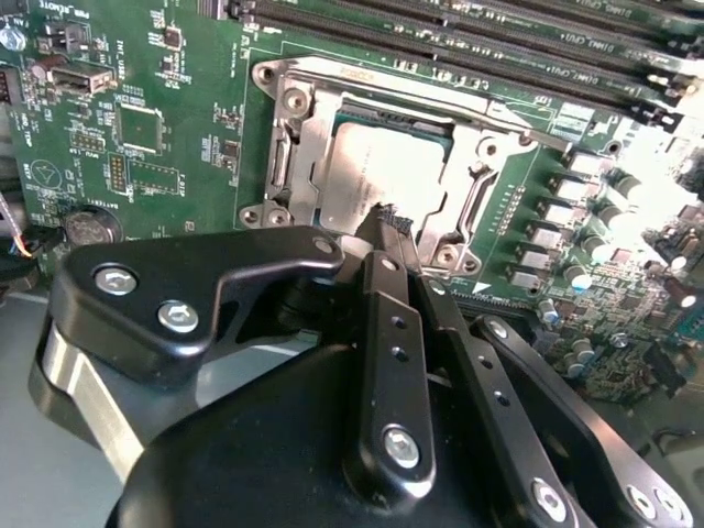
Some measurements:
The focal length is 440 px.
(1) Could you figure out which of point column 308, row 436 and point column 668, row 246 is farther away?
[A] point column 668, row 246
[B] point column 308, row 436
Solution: A
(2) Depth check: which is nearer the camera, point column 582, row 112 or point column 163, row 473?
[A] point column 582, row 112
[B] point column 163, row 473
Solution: B
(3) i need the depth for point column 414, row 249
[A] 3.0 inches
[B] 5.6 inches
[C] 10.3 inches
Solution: B
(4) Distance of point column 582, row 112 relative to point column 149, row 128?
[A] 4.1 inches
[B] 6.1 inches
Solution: B
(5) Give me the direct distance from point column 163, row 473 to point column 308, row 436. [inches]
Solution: 0.9 inches
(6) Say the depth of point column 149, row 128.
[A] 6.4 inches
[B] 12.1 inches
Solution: A
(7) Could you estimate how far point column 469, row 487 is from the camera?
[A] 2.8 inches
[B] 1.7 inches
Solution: A
